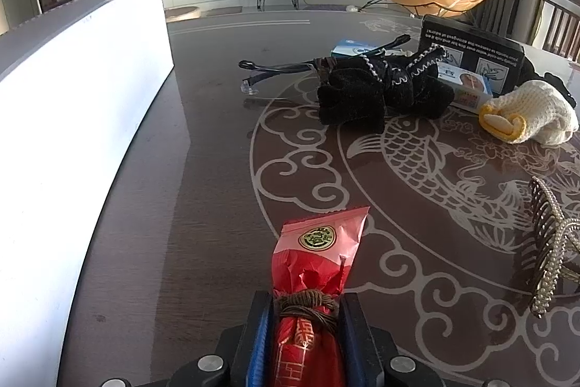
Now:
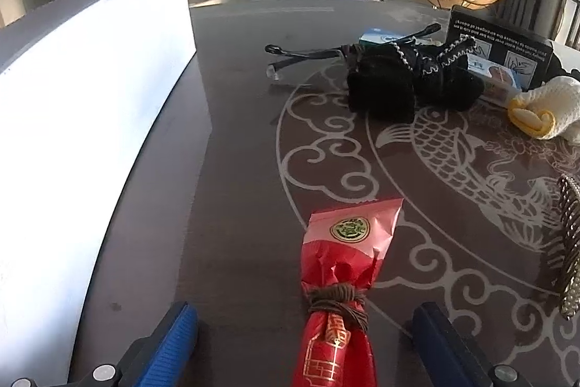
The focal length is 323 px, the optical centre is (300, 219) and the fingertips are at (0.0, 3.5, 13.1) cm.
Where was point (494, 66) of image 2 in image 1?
[466, 73]
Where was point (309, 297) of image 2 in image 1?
[280, 304]
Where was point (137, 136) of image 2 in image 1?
[116, 153]
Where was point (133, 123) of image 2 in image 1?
[113, 138]
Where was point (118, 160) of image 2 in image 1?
[98, 175]
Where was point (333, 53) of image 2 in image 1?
[305, 67]
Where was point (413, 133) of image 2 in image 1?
[384, 143]
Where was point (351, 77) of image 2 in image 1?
[322, 90]
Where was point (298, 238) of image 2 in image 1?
[270, 248]
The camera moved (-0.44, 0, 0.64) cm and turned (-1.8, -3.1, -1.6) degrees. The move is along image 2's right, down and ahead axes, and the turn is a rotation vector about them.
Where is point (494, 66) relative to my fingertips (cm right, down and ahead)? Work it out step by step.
In image 1: (466, 73)
Lens distortion: too large to triangulate
Depth by eye ≈ 21.4 cm
Right of the camera ≈ 16.4 cm
Down from the camera ≈ -12.9 cm
From the fingertips = (right, down, depth) − fingertips = (16.4, -12.9, 21.4) − (0.0, 3.5, 13.1) = (16.4, -16.4, 8.3) cm
Between the fingers? no
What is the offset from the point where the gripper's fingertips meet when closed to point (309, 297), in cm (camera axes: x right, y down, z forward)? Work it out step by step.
In image 1: (280, 304)
Lens distortion: small
With the camera's turn undone = (280, 304) rotated by (1.8, 3.1, 1.6) degrees = (295, 293)
Shift in x = 295 − 309 = -14 px
Pixels from centre = 295 − 300 = -5 px
Depth = (focal length × move right − pixels from centre × move ahead) ÷ shift = (323 × (-0.44) − (-5) × 0.64) ÷ (-14) = (-142.12 − (-3.2)) ÷ (-14) = -138.92 ÷ (-14) = 9.9 cm
Right of the camera = (x − centre x) × depth ÷ focal length = (309 − 300) × 9.9 ÷ 323 = 0.3 cm
Down from the camera = (y − centre y) × depth ÷ focal length = (297 − 219) × 9.9 ÷ 323 = 2.4 cm
From the fingertips = (right, down, depth) − fingertips = (0.3, 2.4, 9.9) − (0.0, 3.5, 13.1) = (0.3, -1.1, -3.2) cm
Between the fingers? maybe
